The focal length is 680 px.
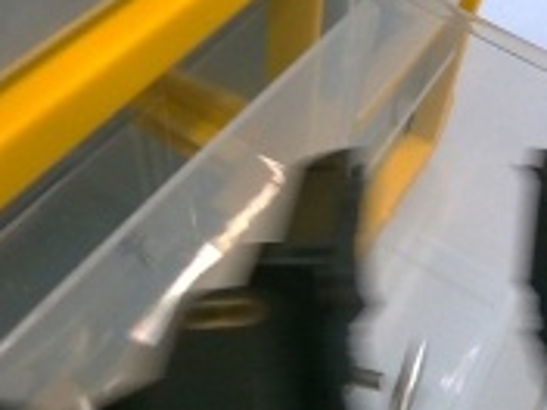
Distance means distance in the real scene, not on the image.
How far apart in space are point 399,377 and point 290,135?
0.18 meters

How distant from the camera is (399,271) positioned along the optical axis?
1.086 ft

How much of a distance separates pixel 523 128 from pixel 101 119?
33.4 cm

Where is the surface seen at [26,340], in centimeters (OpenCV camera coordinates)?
(-3.5, 1.9, 10.3)

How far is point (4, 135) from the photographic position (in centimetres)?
9.9

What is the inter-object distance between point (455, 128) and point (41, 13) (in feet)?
1.05

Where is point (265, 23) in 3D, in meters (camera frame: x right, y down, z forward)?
(-0.001, -0.049, 0.182)

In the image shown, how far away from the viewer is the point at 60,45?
107 millimetres

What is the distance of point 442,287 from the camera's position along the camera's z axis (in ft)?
1.07

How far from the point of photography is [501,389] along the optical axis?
296 millimetres

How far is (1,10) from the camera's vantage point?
9.7cm

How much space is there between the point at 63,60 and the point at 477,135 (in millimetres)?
320

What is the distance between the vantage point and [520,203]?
35.8cm

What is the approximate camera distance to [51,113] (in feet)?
0.34

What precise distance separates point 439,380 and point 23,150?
241 millimetres

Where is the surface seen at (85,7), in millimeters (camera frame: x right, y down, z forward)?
(-28, -30, 108)

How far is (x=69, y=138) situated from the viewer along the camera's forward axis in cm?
10.9
